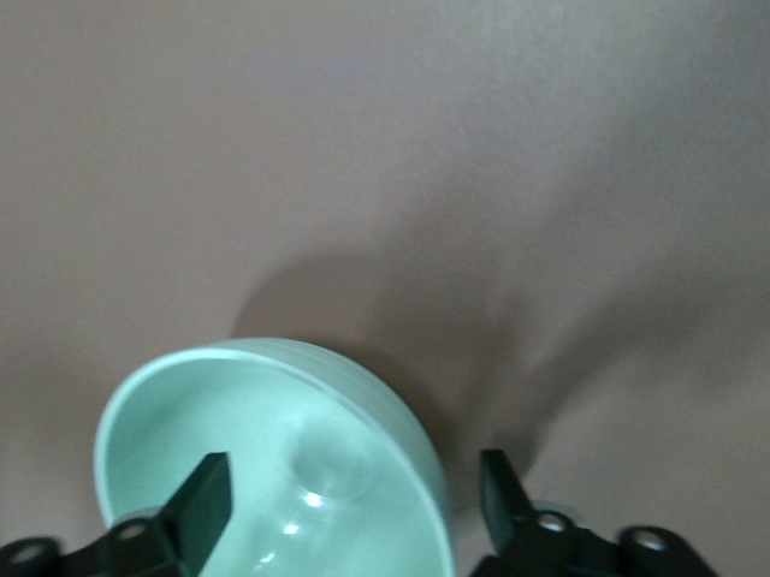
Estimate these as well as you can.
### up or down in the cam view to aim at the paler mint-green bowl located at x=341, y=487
Direction: down.

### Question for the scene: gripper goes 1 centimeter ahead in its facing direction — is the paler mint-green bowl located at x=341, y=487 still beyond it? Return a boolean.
true

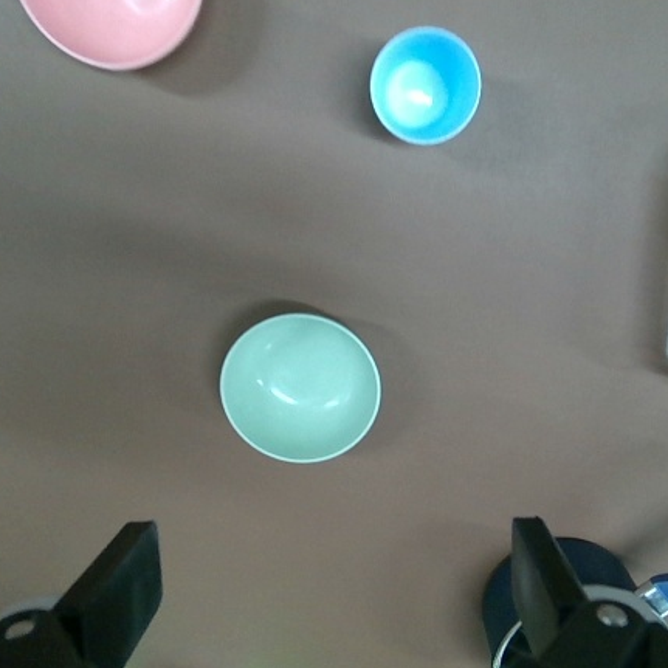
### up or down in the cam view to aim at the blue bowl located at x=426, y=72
Direction: up.

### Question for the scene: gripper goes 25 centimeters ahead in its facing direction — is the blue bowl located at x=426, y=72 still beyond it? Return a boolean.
true

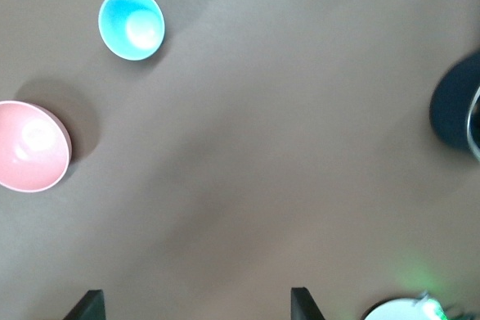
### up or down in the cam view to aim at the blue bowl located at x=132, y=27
Direction: up.

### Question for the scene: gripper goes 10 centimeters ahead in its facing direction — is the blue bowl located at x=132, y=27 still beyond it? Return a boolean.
true

